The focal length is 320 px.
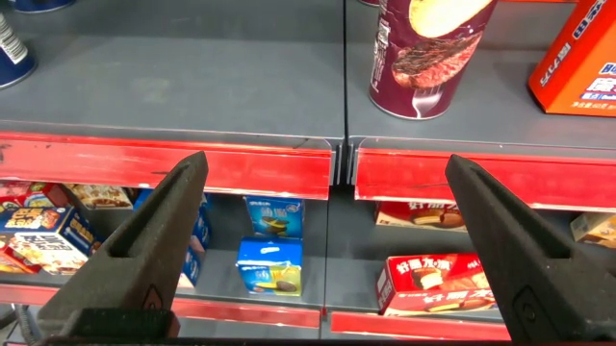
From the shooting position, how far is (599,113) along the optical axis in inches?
9.04

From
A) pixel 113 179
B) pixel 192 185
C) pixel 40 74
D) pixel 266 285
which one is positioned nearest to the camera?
pixel 192 185

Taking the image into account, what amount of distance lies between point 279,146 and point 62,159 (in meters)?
0.173

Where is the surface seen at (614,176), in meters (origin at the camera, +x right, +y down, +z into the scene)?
(0.210, 0.003, 0.213)

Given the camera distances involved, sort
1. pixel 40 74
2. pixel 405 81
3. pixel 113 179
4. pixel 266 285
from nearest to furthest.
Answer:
pixel 405 81
pixel 113 179
pixel 40 74
pixel 266 285

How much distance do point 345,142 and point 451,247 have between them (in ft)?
1.578

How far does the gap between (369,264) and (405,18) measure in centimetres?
48.6

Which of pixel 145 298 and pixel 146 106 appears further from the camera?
pixel 146 106

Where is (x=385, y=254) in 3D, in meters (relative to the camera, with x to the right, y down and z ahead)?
(0.151, 0.157, 0.602)

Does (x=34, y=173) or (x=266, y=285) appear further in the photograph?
(x=266, y=285)

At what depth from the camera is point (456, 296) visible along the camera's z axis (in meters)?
0.472

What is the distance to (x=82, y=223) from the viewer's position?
52.2 centimetres

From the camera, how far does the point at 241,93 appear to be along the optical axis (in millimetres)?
267

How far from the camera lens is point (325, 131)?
9.30 inches

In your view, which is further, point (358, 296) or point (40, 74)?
point (358, 296)

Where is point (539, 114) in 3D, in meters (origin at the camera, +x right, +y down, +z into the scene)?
(0.178, -0.044, 0.238)

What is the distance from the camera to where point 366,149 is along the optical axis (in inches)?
8.69

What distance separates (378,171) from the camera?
0.743 feet

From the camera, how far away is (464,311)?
1.707 feet

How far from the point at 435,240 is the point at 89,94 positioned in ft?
1.949

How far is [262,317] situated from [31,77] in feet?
1.560

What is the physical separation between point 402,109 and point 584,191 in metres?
0.140

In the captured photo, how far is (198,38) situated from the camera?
32.9cm
